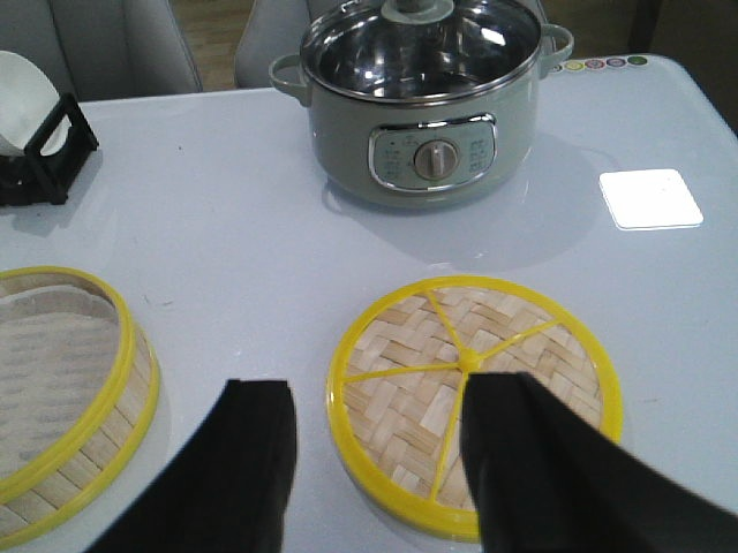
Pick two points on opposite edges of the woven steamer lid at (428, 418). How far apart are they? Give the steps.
Real size ≈ 22.2 cm
Edges: (350, 475), (572, 315)
Size in the image = √((572 − 350)² + (475 − 315)²) = 274 px
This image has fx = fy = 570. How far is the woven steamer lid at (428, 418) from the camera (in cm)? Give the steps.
Depth = focal length × real size ÷ size in the image = 570 × 22.2 ÷ 274 = 46.2 cm
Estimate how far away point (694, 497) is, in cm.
7.2
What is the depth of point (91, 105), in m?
0.824
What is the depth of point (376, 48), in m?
0.634
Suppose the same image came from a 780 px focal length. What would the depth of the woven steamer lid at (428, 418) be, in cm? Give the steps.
Depth = focal length × real size ÷ size in the image = 780 × 22.2 ÷ 274 = 63.2 cm
